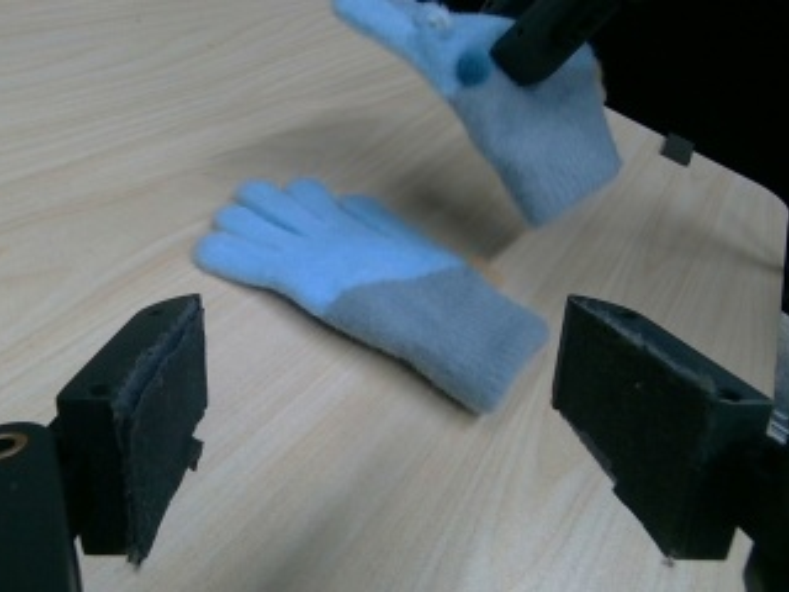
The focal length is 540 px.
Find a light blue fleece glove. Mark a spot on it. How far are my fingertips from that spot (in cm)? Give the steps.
Where the fingertips would meet: at (383, 326), depth: about 11.2 cm
Light blue fleece glove: at (319, 247), depth: about 20.7 cm
Forward = object depth - fingertip depth = 20.7 - 11.2 = 9.5 cm
Right of the fingertips: about -1.6 cm
Down from the fingertips: about -2.5 cm
Total distance = sqrt(forward^2 + right^2 + down^2) = sqrt(9.5^2 + (-1.6)^2 + (-2.5)^2) = 10.0 cm
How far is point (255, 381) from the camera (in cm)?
17.1
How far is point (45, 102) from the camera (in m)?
0.250
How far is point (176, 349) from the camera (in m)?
0.083
